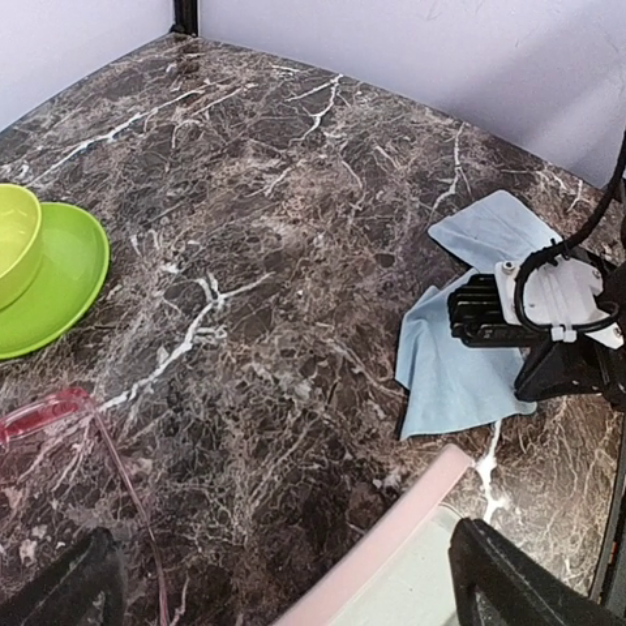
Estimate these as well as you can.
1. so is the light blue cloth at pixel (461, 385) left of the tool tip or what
No.
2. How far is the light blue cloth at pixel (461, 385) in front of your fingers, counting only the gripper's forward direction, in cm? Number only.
18.4
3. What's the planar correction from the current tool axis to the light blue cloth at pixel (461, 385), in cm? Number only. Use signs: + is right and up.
12.2, -7.6
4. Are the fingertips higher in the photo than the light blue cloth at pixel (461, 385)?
No.
